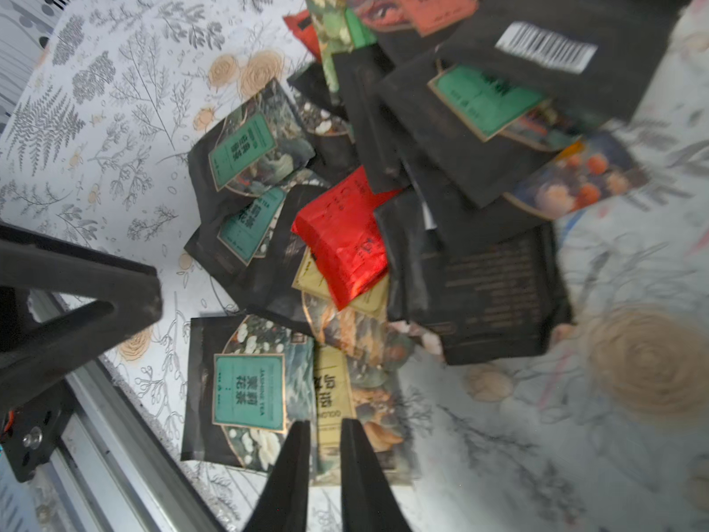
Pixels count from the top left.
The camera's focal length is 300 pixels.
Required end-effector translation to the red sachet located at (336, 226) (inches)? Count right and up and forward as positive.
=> [0.2, 1.5, 3.2]
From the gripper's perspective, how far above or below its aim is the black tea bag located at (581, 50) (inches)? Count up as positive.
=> 4.2
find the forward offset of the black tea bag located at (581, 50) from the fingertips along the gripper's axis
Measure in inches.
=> 3.4
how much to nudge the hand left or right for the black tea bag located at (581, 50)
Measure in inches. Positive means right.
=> 4.1
